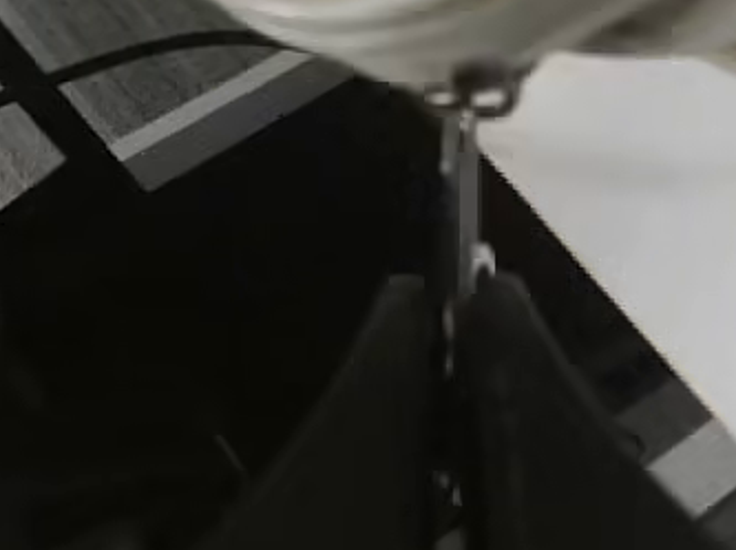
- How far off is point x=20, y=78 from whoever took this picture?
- 46.4 centimetres.
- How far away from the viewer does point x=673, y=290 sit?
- 22.8 centimetres.
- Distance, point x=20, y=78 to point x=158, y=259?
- 9.5 centimetres.
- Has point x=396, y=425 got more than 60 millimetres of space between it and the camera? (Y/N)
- Y.
